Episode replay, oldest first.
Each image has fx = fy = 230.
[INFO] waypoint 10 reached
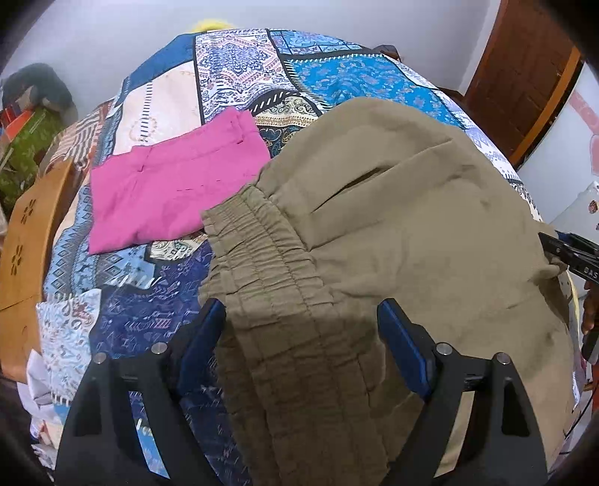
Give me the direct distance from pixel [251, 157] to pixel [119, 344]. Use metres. About 0.233 meters.
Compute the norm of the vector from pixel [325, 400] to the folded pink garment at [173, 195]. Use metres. Around 0.251 meters, point to point.
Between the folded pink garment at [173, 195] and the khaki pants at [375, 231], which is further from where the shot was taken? The folded pink garment, by depth.
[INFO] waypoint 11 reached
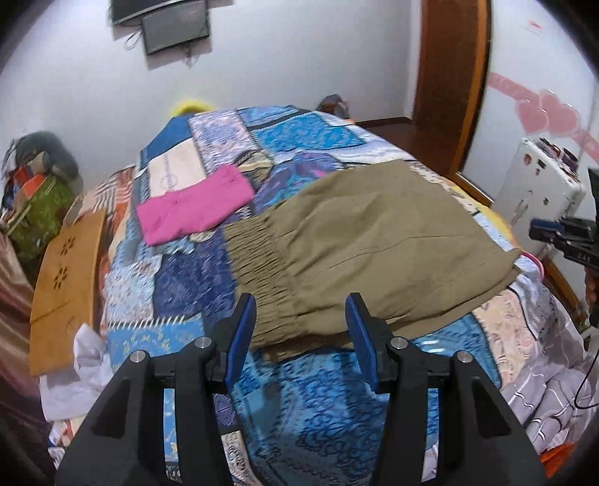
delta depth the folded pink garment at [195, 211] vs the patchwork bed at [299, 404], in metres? Something like 0.304 meters.
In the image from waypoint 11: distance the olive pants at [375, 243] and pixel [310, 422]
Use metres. I get 0.177 meters.
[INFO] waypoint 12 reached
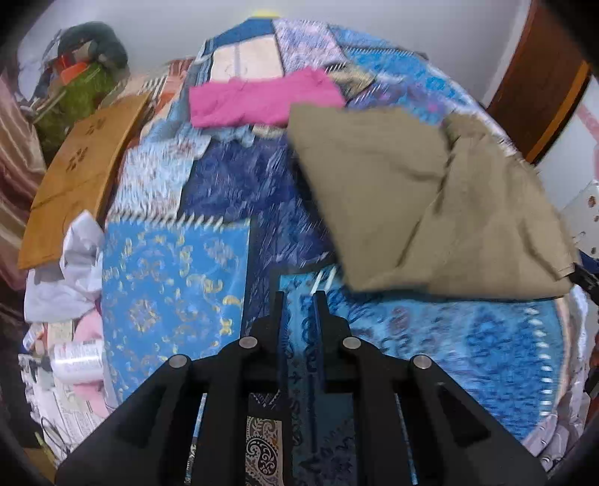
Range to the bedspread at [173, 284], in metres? 0.176 meters.
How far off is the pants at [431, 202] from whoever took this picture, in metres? 0.140 meters or so.
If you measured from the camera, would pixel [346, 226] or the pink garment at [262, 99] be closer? Pixel [346, 226] is closest.
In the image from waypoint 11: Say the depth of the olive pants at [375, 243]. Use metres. Somewhere near 0.228 meters.
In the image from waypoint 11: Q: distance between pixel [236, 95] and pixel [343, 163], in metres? Best guess: 1.271 meters.
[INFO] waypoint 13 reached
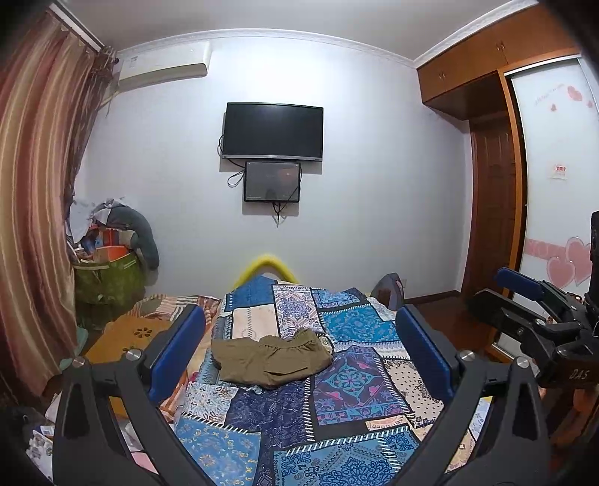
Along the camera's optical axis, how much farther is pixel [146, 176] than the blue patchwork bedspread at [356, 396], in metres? Close to 1.034 meters.
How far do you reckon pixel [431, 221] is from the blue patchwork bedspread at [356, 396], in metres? 1.997 meters
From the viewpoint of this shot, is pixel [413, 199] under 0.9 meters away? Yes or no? No.
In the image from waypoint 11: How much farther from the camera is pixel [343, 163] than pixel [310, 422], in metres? Approximately 0.294 meters.
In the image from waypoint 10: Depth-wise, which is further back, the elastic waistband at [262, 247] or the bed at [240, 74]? The bed, I'd say.
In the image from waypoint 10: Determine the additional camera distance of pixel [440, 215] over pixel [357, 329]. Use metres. About 0.027 meters further away.
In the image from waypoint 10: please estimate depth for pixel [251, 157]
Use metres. 0.237 meters or so.
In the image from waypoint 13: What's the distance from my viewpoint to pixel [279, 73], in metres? Roughly 1.484 meters from the viewpoint.
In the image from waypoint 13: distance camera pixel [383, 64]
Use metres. It's roughly 1.610 meters from the lens.
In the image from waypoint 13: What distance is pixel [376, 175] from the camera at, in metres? Estimated at 1.772 meters.
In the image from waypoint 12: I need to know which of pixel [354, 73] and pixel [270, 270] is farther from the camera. My answer is pixel [354, 73].
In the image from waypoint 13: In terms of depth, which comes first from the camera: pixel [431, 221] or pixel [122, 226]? Pixel [122, 226], I think.
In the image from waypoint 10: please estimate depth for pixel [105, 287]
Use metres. 0.169 meters, roughly.
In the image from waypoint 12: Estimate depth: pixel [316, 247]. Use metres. Roughly 0.162 meters.
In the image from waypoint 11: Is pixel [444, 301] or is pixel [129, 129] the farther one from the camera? It's pixel [129, 129].
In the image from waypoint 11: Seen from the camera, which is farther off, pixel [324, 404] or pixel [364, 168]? Pixel [364, 168].
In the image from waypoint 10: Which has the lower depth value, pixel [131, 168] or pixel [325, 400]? Pixel [325, 400], by the look of it.
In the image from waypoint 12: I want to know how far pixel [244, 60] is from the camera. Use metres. Around 0.406 meters.
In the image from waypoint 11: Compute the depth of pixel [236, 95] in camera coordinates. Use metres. The depth is 1.260 meters.
